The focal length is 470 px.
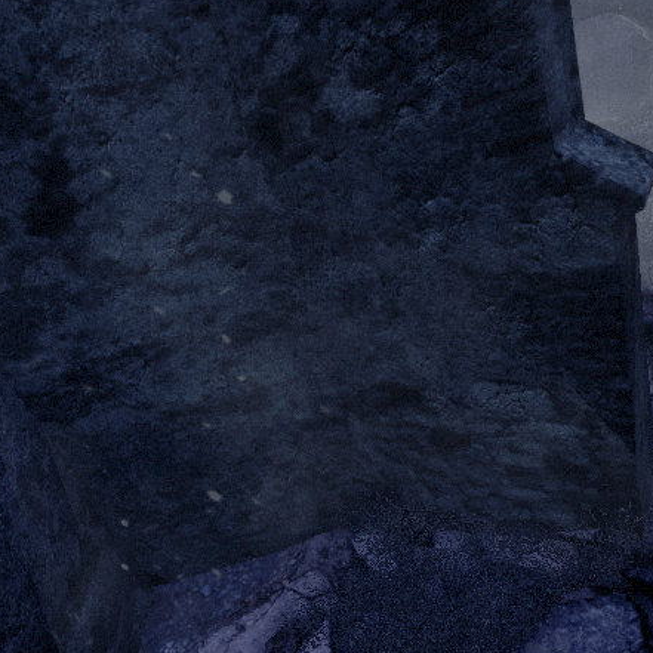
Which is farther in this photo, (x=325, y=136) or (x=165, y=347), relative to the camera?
(x=165, y=347)

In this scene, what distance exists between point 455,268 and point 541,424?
3.01ft

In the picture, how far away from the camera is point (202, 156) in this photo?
2.65 m

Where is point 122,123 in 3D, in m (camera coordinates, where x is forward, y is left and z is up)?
(2.55, 1.10, 1.07)

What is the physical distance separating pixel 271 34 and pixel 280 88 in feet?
0.69

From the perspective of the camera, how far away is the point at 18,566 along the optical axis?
93.0 inches

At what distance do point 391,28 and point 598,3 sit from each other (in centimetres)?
1259

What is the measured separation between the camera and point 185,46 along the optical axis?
248cm

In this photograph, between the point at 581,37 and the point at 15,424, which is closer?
the point at 15,424

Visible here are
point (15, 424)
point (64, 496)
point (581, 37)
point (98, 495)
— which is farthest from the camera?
point (581, 37)

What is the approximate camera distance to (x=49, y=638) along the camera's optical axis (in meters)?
2.37

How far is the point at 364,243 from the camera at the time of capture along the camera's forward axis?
8.21ft

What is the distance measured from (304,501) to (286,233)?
2.01 metres

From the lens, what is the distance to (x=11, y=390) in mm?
2875

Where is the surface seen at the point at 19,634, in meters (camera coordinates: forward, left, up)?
(2.20, 1.61, -1.62)

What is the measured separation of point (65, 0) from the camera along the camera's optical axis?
2.35 meters

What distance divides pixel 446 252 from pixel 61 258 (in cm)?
216

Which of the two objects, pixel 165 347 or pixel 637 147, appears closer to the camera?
pixel 637 147

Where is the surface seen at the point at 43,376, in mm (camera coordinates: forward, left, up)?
(2933, 1869, -336)

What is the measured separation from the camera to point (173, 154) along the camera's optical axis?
2626 mm

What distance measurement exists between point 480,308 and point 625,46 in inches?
733

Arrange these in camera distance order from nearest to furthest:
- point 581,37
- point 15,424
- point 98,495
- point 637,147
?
point 637,147 → point 15,424 → point 98,495 → point 581,37

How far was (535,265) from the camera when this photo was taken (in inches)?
85.2
